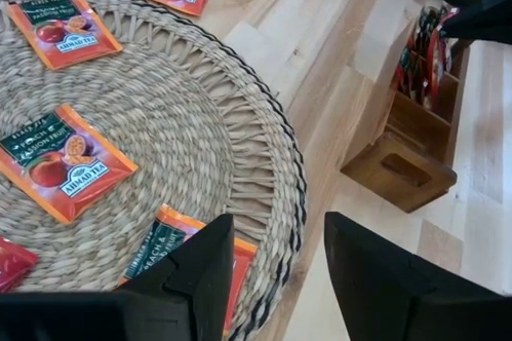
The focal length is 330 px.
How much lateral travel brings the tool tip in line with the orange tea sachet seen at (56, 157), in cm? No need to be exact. Left: 14 centimeters.
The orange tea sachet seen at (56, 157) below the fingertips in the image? No.
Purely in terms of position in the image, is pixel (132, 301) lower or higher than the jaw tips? Lower.
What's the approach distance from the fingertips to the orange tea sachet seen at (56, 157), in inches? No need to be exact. 5 inches.
